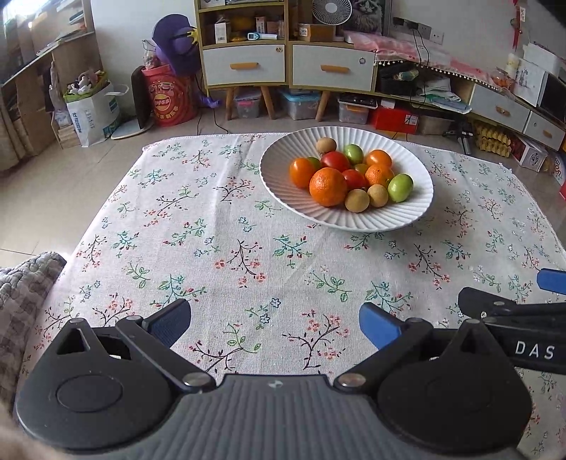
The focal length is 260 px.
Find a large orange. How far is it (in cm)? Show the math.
Pixel: (327, 187)
Edge pixels: (322, 168), (334, 205)
Size in pixels = √((334 − 322)² + (205 − 168)²) = 39 px
Physical size ≈ 3.9 cm
Distance from the camera = focal length × physical size ÷ size in pixels = 260 × 3.9 ÷ 39 = 26.0 cm
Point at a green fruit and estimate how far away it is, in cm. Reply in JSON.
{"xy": [399, 187], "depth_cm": 25.6}
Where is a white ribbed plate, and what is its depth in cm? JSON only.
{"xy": [297, 144], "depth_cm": 33.9}
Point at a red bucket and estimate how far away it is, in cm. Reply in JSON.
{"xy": [169, 91], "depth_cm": 106.5}
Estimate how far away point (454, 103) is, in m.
0.905
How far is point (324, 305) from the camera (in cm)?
22.5
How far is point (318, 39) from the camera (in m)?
0.846
